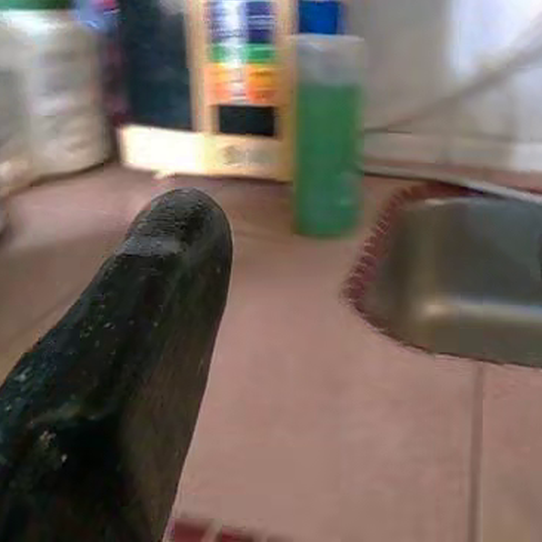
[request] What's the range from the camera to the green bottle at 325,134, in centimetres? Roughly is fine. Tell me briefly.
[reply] The depth of the green bottle at 325,134 is 49 centimetres.
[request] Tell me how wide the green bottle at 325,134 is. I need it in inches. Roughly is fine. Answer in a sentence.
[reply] Side to side, the width of the green bottle at 325,134 is about 2 inches.
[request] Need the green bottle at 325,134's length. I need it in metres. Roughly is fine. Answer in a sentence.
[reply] Taking its longest dimension, the green bottle at 325,134 measures about 0.19 metres.
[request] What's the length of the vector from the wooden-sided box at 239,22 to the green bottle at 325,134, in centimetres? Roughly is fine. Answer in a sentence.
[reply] In the real scene, the wooden-sided box at 239,22 and the green bottle at 325,134 are separated by 15 centimetres, point to point.
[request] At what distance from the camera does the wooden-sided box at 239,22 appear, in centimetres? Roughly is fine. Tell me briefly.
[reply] The depth of the wooden-sided box at 239,22 is 55 centimetres.
